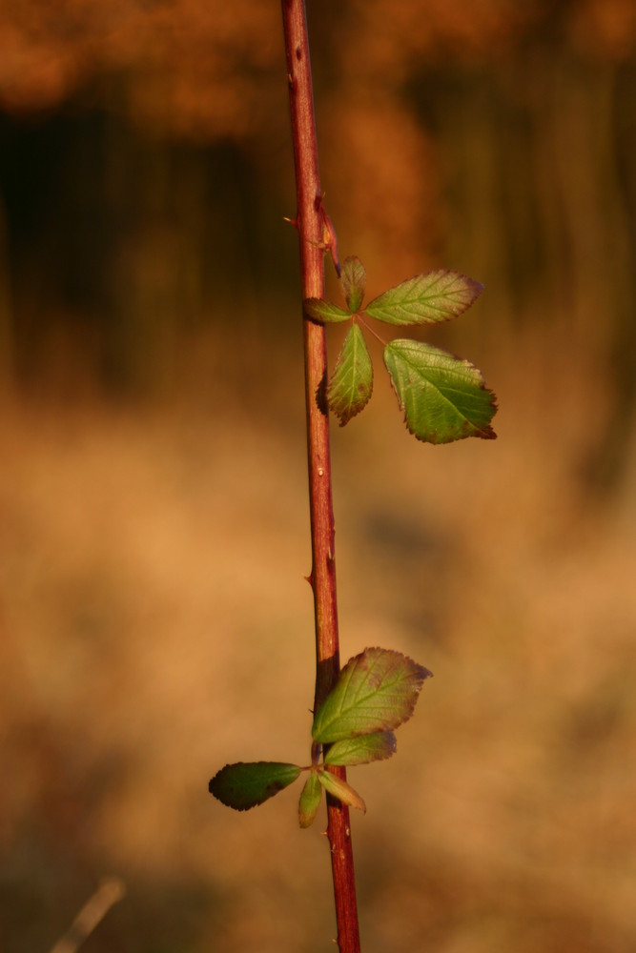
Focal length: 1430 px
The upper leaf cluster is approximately 52 millimeters in width.
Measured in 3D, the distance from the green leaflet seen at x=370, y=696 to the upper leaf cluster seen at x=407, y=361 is 91 millimeters.
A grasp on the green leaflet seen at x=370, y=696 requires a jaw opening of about 21 millimeters.
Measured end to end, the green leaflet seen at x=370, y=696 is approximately 34 millimeters.
